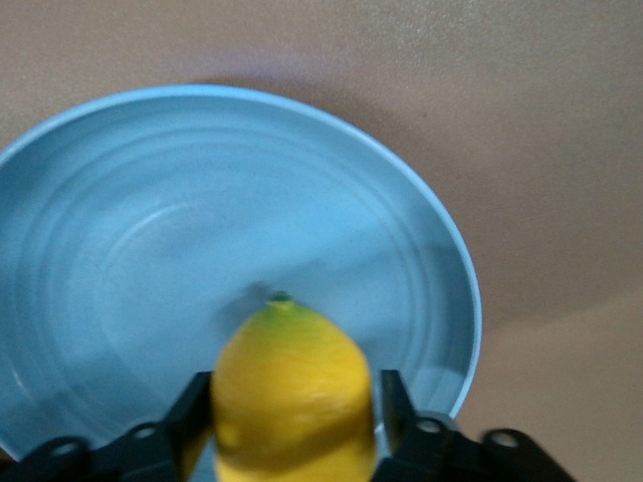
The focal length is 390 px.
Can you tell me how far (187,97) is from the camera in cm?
12.9

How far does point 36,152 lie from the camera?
0.125 metres

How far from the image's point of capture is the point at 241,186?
5.77 inches

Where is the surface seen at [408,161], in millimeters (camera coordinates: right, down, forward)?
(32, -31, 150)

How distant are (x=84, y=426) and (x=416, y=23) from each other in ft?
0.698

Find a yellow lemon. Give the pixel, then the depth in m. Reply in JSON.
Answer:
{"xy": [291, 378], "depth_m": 0.122}

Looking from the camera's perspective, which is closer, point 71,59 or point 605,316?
point 71,59

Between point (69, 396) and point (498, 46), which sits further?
point (69, 396)

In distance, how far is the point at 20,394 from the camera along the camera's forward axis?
0.519ft

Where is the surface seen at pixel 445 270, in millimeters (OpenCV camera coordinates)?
(49, 11, 157)

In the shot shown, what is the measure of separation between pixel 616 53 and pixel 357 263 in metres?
0.121

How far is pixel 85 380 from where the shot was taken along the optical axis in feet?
0.555

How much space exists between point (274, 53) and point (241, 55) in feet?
0.038

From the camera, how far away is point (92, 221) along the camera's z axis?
5.76 inches

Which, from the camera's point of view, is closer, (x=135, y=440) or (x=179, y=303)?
(x=135, y=440)

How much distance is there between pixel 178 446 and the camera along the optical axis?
0.380 feet

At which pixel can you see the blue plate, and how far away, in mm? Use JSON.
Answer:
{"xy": [121, 251], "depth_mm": 154}

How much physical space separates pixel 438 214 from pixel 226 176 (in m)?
0.082

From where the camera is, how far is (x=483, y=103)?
0.471 feet
